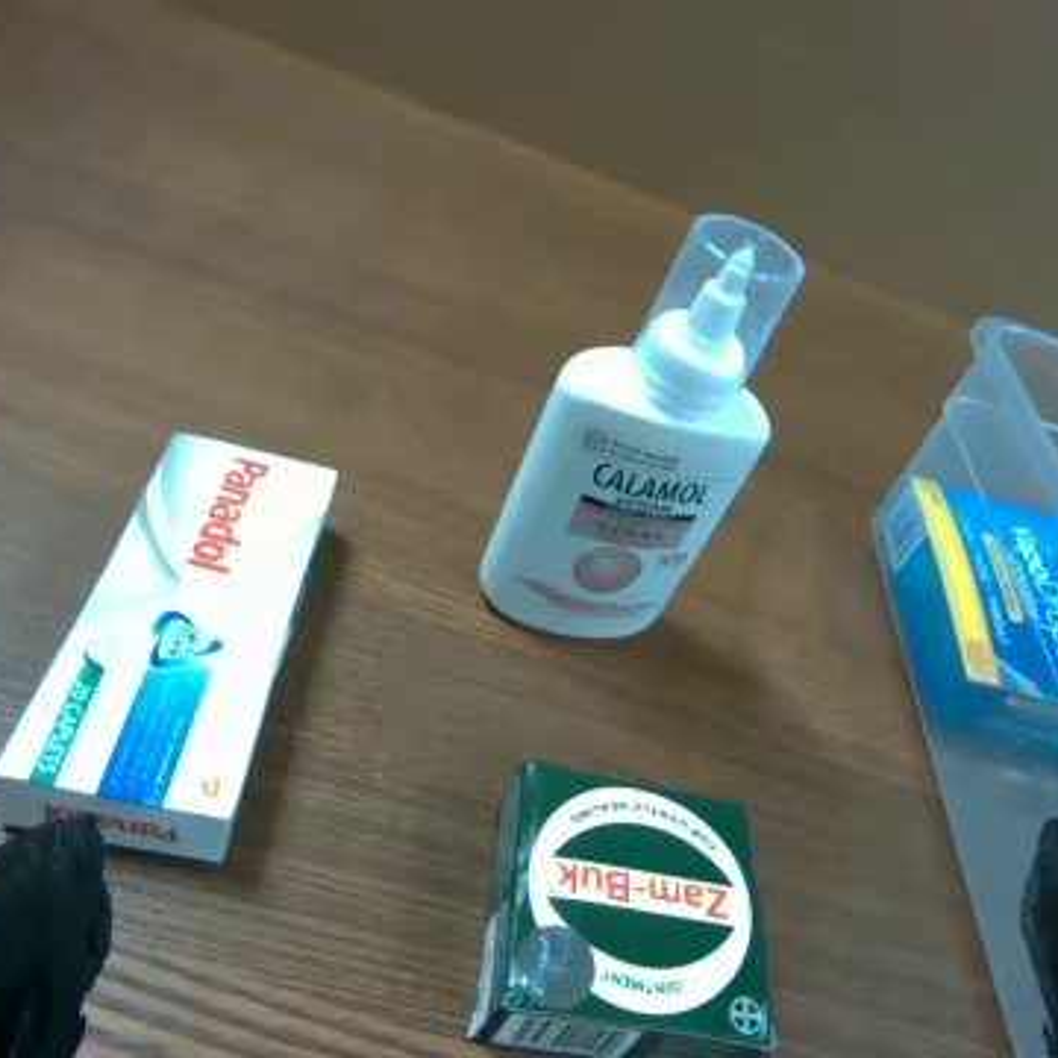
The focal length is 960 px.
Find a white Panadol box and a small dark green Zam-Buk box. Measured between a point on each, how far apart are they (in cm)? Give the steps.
White Panadol box: pixel (130, 750), depth ≈ 21.3 cm
Small dark green Zam-Buk box: pixel (624, 927), depth ≈ 22.0 cm
Gap across the image ≈ 11.9 cm
Depth gap = 22.0 - 21.3 = 0.7 cm
Straight-line distance = sqrt(gap across the image^2 + depth gap^2) = sqrt(11.9^2 + 0.7^2) = 11.9 cm
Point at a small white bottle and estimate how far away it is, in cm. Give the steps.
Pixel: (650, 436)
Edge pixels: (555, 382), (745, 477)
Size in the image = sqrt((745 - 555)^2 + (477 - 382)^2) = 212 px
Physical size ≈ 6.0 cm
Depth = focal length * physical size / size in the image = 960 * 6.0 / 212 = 27.2 cm
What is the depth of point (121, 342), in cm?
34.2
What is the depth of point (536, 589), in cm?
29.6
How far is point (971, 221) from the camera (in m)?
0.567
